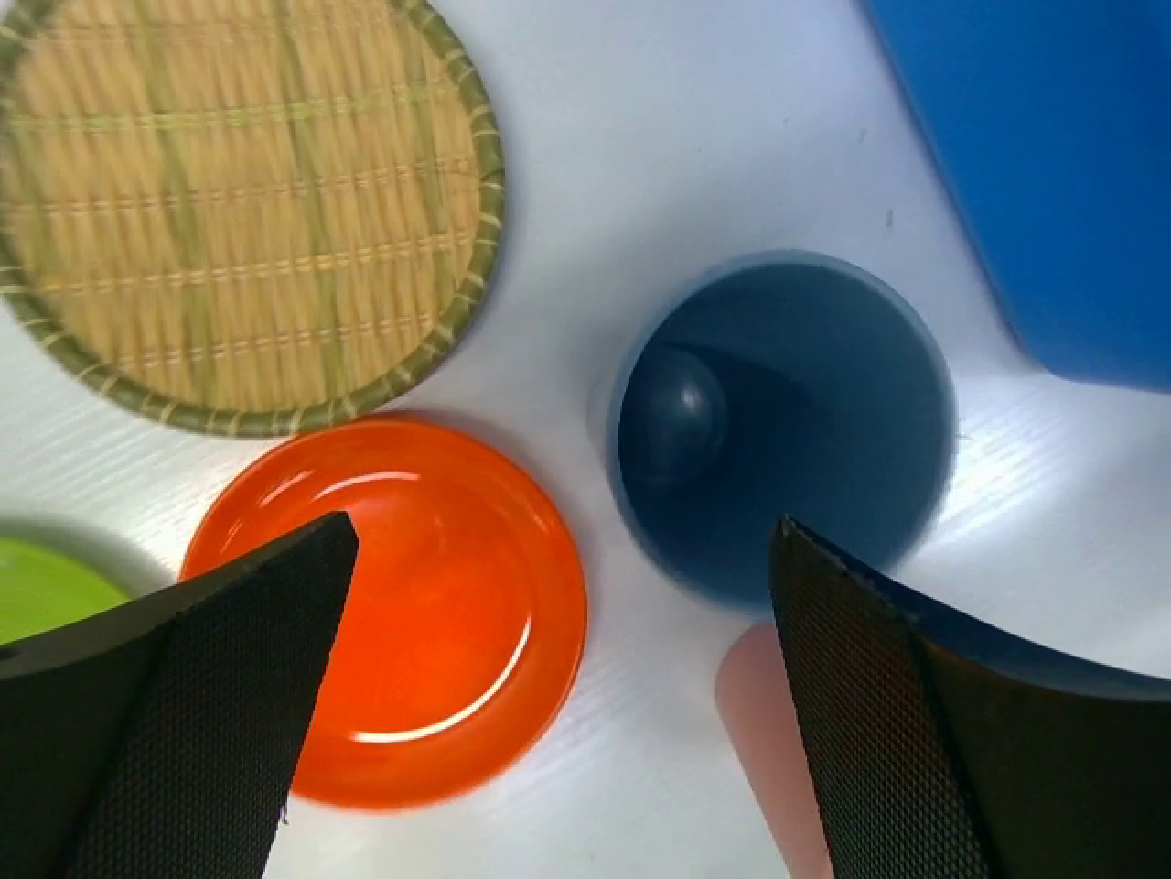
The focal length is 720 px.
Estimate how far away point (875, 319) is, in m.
0.178
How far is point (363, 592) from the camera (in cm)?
27.5
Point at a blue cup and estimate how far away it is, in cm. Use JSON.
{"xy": [787, 431], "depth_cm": 24.6}
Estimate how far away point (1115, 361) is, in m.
0.250
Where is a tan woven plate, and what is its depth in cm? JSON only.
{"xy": [238, 202], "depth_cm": 25.8}
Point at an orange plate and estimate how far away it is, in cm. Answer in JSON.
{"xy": [412, 614], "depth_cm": 27.9}
